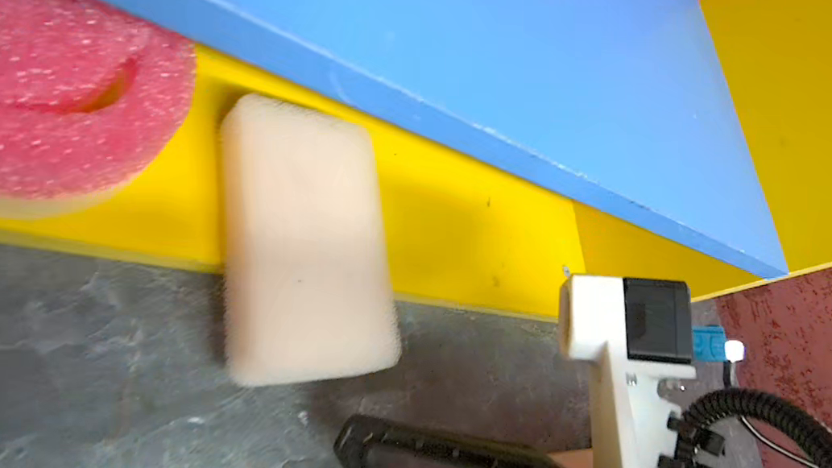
1. Teleop here, how wide is the off-white rectangular foam sponge at <310, 289> so I can set the jaws? Reply in plain English.
In reality, the off-white rectangular foam sponge at <310, 289> is 7.3cm wide.
2. Okay, and how long is the off-white rectangular foam sponge at <310, 289>? Reply in plain English.
End to end, the off-white rectangular foam sponge at <310, 289> spans about 11.2cm.
3. How much distance separates the camera from the off-white rectangular foam sponge at <310, 289>? Reply in plain English.
The range from the camera to the off-white rectangular foam sponge at <310, 289> is 22.3cm.
4. I'd like the distance from the camera to the round red-pink sponge at <20, 88>. Reply in plain English.
The range from the camera to the round red-pink sponge at <20, 88> is 16.2cm.
